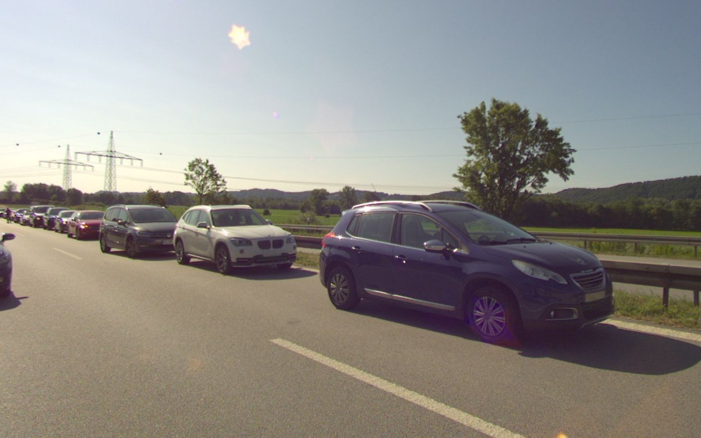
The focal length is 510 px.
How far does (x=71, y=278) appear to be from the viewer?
11.1m

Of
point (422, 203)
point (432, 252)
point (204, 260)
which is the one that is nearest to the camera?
point (432, 252)

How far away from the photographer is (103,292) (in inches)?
360

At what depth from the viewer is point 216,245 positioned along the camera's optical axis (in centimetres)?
1160

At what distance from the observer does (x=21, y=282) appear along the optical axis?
10.5m

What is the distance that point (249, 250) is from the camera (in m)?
11.1

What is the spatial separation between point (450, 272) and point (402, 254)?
33.2 inches

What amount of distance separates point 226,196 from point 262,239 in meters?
60.4

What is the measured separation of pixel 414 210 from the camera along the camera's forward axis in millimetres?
6612

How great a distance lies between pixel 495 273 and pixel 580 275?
863 mm

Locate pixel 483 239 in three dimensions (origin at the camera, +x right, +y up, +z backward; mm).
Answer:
(1527, -227, -5843)

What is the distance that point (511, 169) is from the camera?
30.9 metres

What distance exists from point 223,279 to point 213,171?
63262mm

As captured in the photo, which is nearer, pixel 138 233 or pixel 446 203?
pixel 446 203

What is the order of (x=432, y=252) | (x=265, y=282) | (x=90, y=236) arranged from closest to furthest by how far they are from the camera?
(x=432, y=252)
(x=265, y=282)
(x=90, y=236)

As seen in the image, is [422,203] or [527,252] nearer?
[527,252]

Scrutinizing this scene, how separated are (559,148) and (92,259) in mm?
23365

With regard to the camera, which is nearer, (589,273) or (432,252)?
(589,273)

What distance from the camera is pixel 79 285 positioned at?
9987 millimetres

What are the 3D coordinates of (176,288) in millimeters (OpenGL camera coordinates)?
(-3283, -1263, -9621)

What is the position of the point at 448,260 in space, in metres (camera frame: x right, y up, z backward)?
(1.14, -0.47, -5.97)

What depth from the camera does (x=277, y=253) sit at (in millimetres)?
11330

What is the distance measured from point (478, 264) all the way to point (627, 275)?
8.90ft
